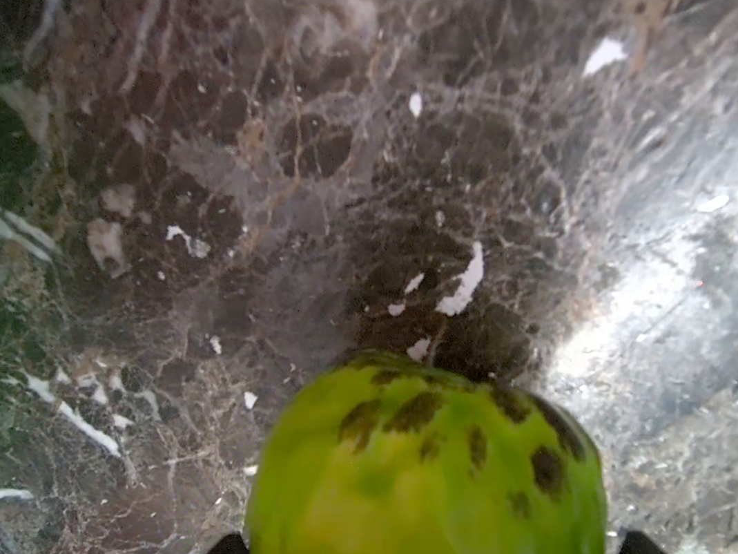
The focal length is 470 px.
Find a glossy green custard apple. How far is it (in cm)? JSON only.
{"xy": [430, 503], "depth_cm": 7.1}
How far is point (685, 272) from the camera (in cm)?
11.3
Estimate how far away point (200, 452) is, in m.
0.163
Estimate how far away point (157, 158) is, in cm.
12.0
